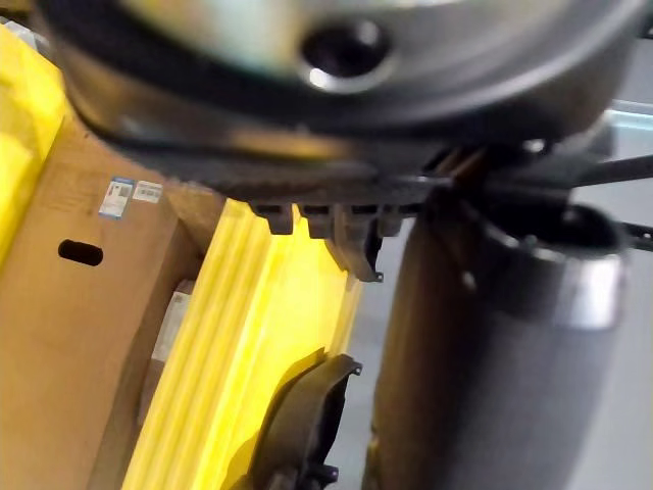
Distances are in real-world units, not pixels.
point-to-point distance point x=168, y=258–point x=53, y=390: 0.255 meters
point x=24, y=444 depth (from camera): 0.428 meters
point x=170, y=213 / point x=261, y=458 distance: 0.327 meters
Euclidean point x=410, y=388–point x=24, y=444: 0.638 meters
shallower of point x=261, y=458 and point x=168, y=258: point x=261, y=458
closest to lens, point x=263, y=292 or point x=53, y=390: point x=263, y=292
